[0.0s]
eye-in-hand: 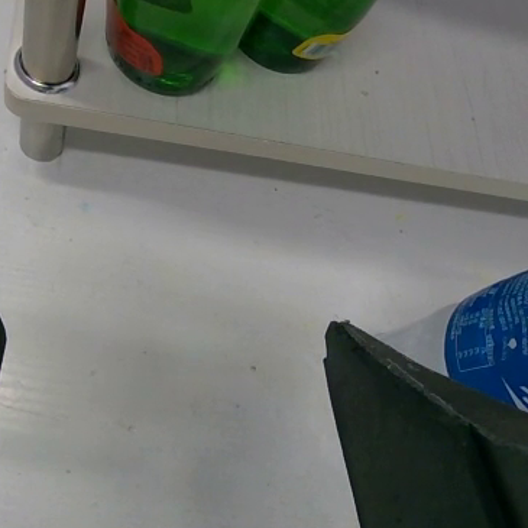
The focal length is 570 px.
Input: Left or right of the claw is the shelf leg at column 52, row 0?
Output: My answer: left.
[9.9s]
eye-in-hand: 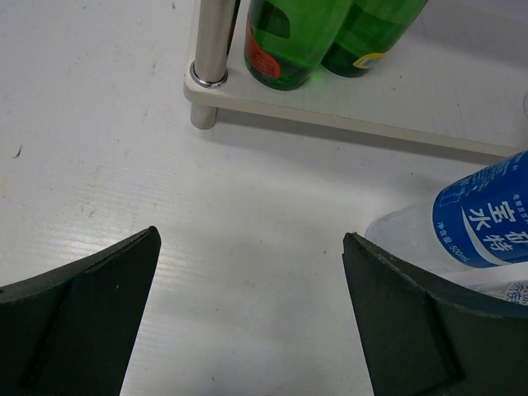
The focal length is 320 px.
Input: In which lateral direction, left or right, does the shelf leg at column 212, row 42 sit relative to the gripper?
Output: Left for the shelf leg at column 212, row 42.
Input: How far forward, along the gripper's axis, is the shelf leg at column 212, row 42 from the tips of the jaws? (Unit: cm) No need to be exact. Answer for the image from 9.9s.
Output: About 14 cm along the axis.
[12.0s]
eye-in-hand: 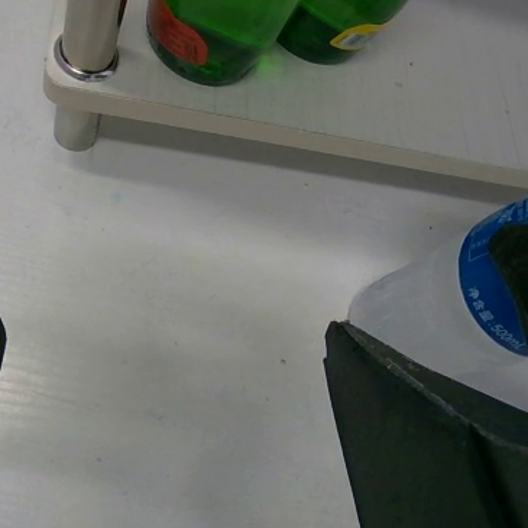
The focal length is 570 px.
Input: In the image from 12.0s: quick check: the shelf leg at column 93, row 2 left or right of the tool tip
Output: Should be left.
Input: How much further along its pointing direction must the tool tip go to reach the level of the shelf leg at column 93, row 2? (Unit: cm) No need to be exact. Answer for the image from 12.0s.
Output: Approx. 15 cm.
